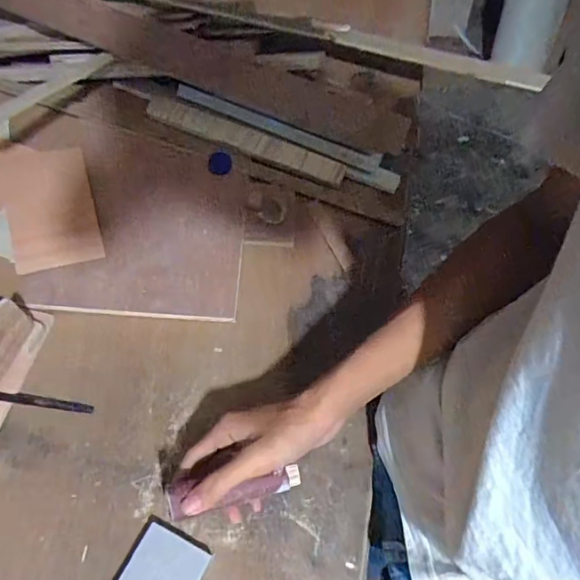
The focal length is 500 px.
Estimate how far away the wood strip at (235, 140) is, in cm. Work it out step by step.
Opposite edges: (148, 102), (343, 178)
Physical size ≈ 29.4 cm
Size in the image = sqrt((343 - 148)^2 + (178 - 102)^2) = 209 px
Distance = focal length * physical size / size in the image = 500 * 29.4 / 209 = 70.3 cm
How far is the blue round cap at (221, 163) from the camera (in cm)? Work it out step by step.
Opposite edges: (207, 164), (232, 164)
Physical size ≈ 3.4 cm
Size in the image = 232 - 207 = 25 px
Distance = focal length * physical size / size in the image = 500 * 3.4 / 25 = 68.0 cm
